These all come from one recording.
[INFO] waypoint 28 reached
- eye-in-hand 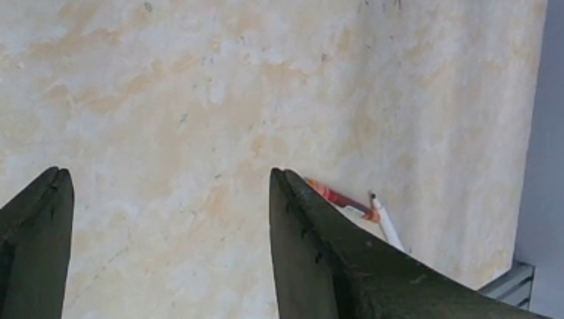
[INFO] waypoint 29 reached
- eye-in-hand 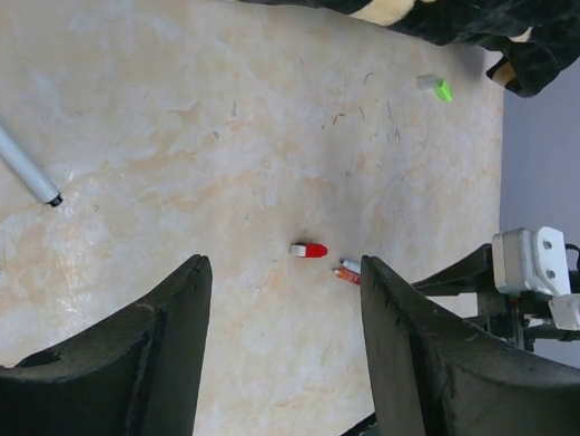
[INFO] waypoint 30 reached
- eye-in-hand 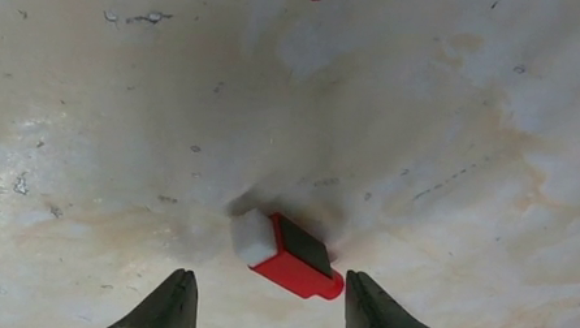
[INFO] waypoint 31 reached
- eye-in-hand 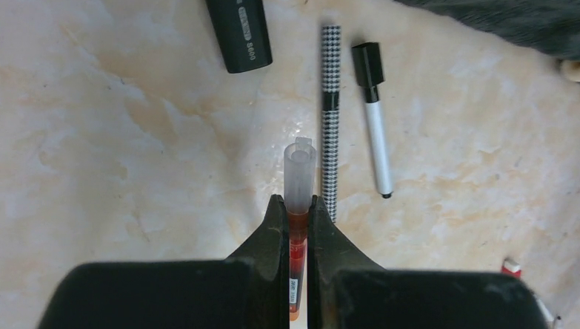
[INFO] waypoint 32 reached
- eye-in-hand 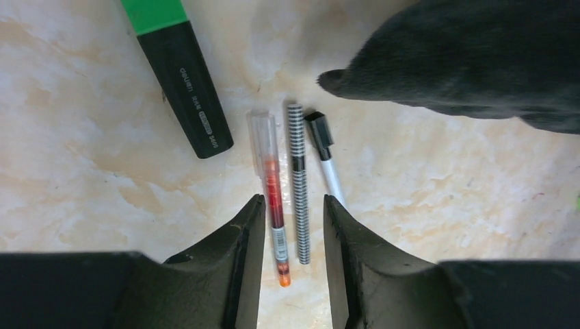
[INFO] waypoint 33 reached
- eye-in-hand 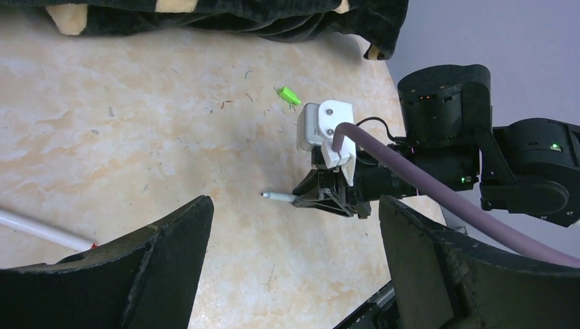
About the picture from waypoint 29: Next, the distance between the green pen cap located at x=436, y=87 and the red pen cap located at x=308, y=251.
It comes to 30.9 cm.
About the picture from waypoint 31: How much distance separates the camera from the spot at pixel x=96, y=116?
About 15.1 cm from the camera.
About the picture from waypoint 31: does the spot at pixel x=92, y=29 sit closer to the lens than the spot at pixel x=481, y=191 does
yes
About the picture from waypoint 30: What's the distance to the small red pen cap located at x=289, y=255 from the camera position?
Around 13.9 cm.
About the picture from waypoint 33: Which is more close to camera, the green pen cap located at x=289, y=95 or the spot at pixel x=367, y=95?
The green pen cap located at x=289, y=95 is closest.
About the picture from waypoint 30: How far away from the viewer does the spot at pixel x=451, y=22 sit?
Somewhere near 10.9 cm.
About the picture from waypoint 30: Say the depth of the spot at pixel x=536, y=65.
The spot at pixel x=536, y=65 sits about 12.1 cm away.
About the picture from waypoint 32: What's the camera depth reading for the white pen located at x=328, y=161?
Somewhere near 21.4 cm.
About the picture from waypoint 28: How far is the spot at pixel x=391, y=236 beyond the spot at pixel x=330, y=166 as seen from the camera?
9.5 cm.
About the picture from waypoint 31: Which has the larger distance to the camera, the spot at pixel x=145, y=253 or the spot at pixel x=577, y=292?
The spot at pixel x=577, y=292 lies farther out.
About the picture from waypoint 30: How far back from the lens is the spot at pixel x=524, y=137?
Depth: 13.8 cm.
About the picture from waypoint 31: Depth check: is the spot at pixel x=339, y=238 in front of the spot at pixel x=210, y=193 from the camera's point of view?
yes
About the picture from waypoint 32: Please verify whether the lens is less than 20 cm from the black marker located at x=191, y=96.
yes
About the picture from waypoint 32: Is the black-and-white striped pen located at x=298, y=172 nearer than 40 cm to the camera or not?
yes
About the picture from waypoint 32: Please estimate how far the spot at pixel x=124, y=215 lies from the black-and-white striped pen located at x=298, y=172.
It comes to 11.7 cm.
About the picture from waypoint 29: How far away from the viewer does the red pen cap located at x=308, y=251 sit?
Estimated at 41.5 cm.
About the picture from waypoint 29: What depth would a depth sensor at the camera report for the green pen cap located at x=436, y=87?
Depth: 59.3 cm.
